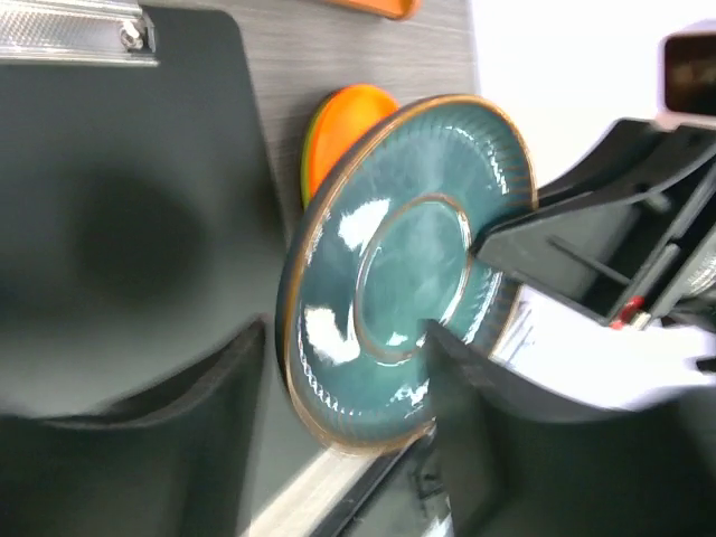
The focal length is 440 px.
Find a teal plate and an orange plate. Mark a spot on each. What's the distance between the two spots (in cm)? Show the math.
Teal plate: at (378, 263), depth ≈ 16.6 cm
Orange plate: at (349, 114), depth ≈ 31.9 cm
Difference in the image plane ≈ 11.2 cm
Depth difference = 31.9 − 16.6 = 15.3 cm
Distance = √(difference in the image plane² + depth difference²) = √(11.2² + 15.3²) = 19.0 cm
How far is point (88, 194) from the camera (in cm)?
20.5
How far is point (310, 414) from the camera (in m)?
0.144
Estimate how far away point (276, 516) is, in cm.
30.1
